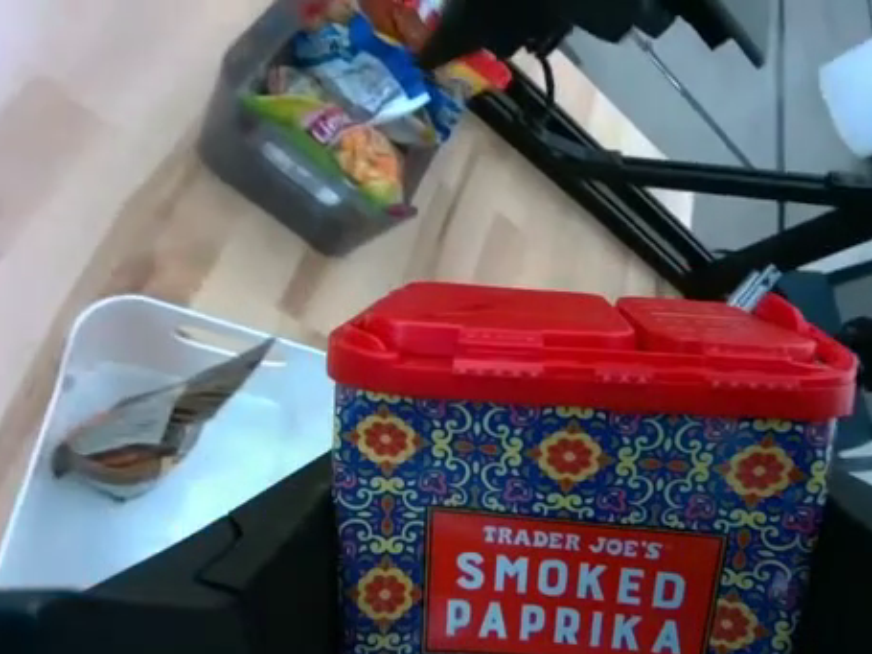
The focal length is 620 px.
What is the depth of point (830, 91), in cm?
401.8
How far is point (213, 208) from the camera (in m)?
0.393
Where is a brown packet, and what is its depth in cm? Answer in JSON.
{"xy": [158, 411], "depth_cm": 28.3}
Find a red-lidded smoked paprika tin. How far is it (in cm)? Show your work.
Location: (581, 497)
Edges: (334, 486), (826, 486)
Apparent span = 826 - 334 = 492 px
Real span ~ 5.8 cm
Depth = focal length * real span / apparent span = 620 * 5.8 / 492 = 7.3 cm
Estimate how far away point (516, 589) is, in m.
0.075
